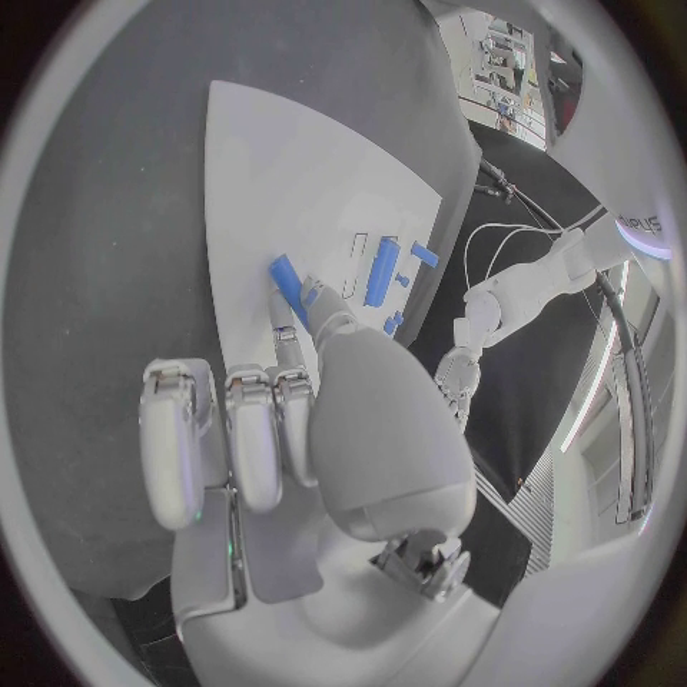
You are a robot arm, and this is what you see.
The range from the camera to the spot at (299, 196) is 11.6 cm.
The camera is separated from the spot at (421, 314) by 66.9 cm.
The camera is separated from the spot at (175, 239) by 7.3 cm.
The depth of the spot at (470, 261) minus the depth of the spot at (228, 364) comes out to 59.0 cm.
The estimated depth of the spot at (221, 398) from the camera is 14.6 cm.
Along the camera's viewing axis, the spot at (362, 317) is 26.8 cm out.
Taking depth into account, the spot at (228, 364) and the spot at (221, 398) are 3.2 cm apart.
